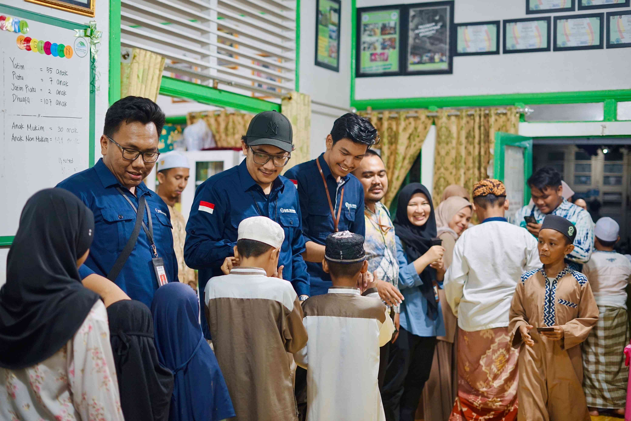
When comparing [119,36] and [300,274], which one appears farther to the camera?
[119,36]

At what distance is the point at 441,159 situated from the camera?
22.2 ft

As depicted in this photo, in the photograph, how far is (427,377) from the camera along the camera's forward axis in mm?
3881

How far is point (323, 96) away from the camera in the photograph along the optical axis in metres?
6.59

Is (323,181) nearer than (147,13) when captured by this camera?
Yes

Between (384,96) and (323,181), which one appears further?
(384,96)

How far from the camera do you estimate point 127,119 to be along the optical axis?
195 centimetres

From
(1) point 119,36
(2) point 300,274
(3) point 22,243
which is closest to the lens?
(3) point 22,243

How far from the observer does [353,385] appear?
7.66ft

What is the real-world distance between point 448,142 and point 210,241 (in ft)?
16.0

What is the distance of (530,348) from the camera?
353cm

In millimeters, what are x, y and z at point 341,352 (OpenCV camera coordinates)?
(102, 553, 2340)

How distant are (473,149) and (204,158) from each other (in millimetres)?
2968

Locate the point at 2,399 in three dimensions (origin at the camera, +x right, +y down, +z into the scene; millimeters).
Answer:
(-790, 476, 1518)

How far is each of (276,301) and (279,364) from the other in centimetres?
23

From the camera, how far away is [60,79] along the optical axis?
327 cm

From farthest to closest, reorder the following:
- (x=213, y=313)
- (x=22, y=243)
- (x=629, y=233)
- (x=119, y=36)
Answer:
(x=629, y=233) > (x=119, y=36) > (x=213, y=313) > (x=22, y=243)

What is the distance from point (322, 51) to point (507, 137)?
7.12 ft

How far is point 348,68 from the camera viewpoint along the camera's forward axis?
23.4 feet

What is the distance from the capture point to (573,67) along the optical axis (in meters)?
6.27

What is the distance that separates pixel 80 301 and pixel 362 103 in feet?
19.8

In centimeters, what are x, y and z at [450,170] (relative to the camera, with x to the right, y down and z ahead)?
(151, -45, 674)

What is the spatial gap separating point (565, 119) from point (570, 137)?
0.20 metres
